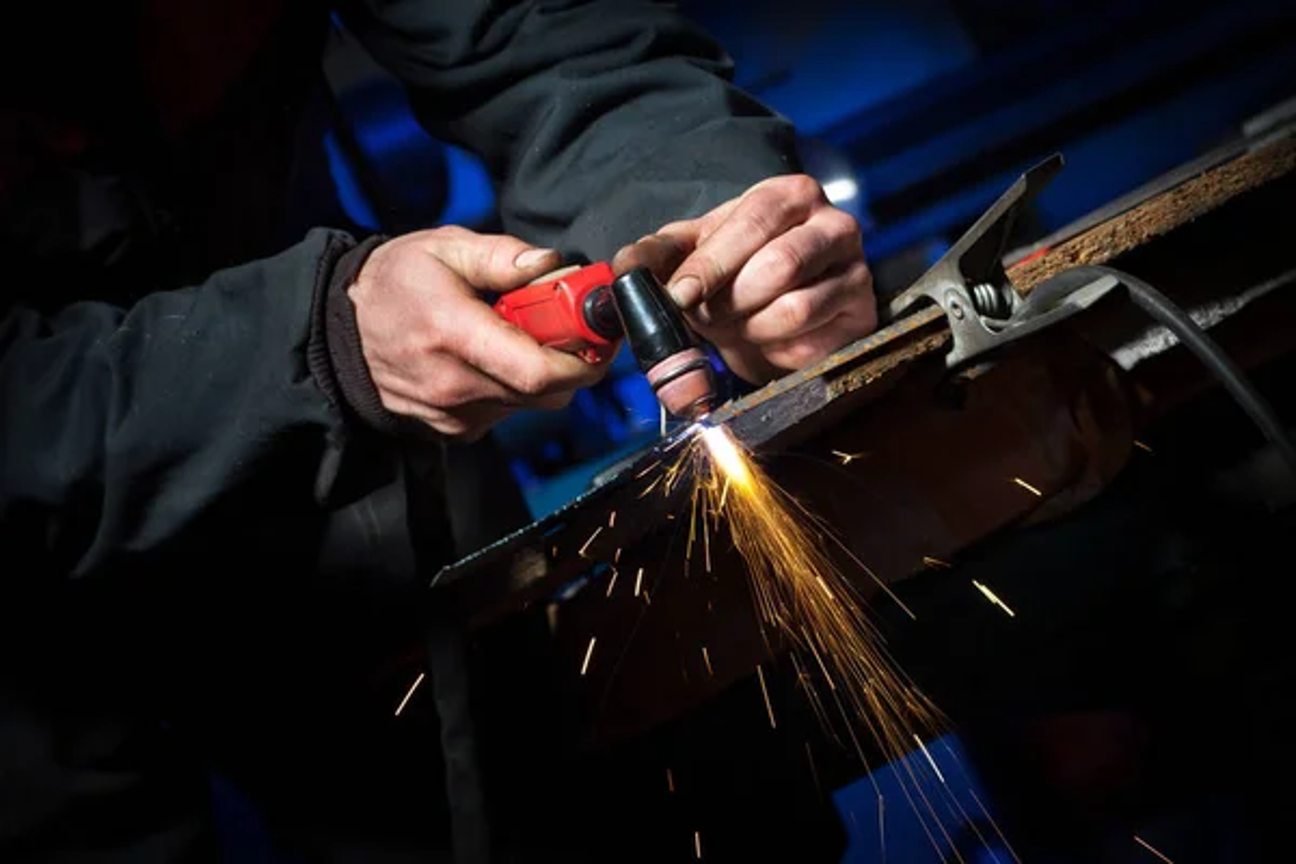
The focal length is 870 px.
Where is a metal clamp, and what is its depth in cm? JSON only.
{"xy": [992, 286], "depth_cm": 38.6}
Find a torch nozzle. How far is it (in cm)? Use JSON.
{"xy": [664, 346], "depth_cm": 33.7}
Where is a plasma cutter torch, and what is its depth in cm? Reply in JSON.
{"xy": [614, 318], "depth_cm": 35.9}
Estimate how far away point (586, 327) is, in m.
0.365
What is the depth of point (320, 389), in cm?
42.0
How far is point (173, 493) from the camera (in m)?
0.439
